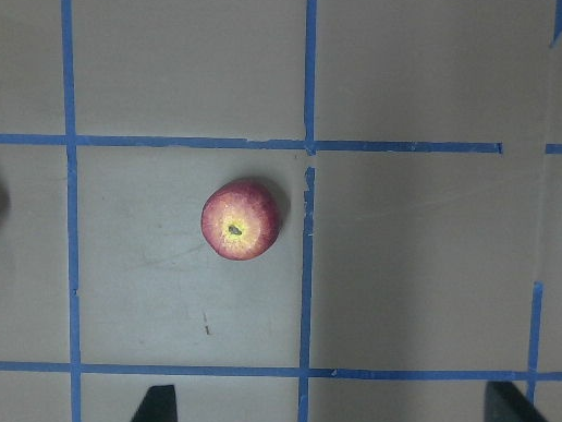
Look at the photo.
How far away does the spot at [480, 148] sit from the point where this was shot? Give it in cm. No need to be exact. The depth is 50 centimetres.
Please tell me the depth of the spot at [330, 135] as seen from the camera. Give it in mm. I'd say 503 millimetres.
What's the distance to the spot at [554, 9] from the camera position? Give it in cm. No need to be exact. Roughly 49 centimetres from the viewpoint.
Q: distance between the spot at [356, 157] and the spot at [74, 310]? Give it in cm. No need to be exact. approx 33 centimetres
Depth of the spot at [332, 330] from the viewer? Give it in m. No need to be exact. The spot at [332, 330] sits about 0.53 metres away.
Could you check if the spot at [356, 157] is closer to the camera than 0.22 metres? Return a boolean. False
